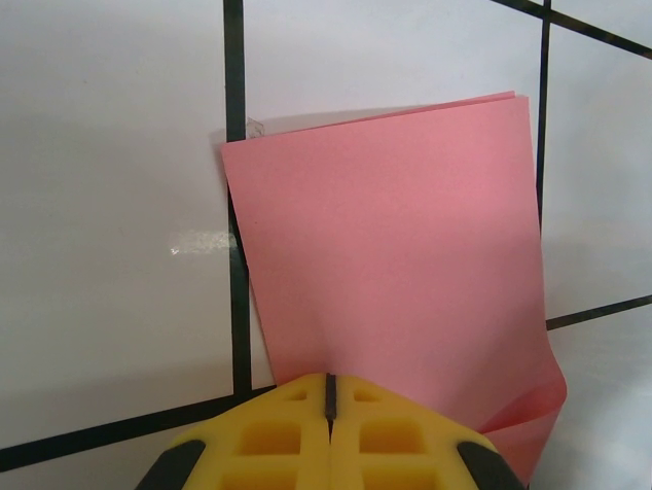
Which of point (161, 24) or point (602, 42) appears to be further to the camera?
point (602, 42)

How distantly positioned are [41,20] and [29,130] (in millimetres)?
17

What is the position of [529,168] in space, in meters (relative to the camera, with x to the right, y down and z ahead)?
(0.064, -0.024, 0.127)

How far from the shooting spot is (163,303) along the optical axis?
76mm

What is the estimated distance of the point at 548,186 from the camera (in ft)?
0.436

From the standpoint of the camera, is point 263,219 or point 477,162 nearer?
point 263,219

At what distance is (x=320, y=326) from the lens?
94 mm

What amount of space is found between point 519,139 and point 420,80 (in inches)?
1.67

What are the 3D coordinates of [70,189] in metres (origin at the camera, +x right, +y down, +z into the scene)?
(-0.043, -0.009, 0.068)

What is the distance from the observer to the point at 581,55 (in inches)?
5.38

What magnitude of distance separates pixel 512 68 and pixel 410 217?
58 millimetres

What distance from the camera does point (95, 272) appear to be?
7.0 cm

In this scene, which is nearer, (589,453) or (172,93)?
(172,93)

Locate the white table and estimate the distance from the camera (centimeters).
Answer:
[112, 153], 7.0 centimeters

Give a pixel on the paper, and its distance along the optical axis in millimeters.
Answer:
(389, 256), 102 millimeters

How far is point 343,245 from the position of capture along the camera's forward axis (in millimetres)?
95

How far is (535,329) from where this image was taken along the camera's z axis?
0.135m

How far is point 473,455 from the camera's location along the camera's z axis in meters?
0.060

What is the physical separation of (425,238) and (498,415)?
2.64 inches
